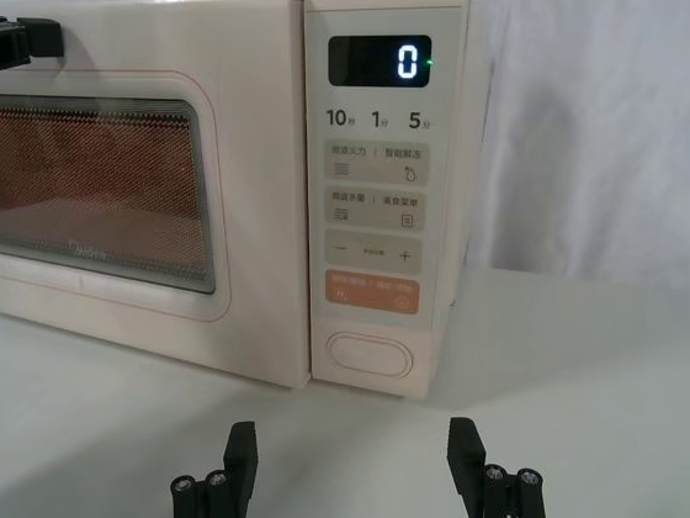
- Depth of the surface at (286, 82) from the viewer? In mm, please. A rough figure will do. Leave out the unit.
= 264
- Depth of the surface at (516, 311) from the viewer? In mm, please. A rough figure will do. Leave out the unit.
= 458
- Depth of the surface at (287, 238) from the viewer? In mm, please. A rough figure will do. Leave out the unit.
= 301
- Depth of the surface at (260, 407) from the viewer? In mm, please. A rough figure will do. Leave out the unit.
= 329
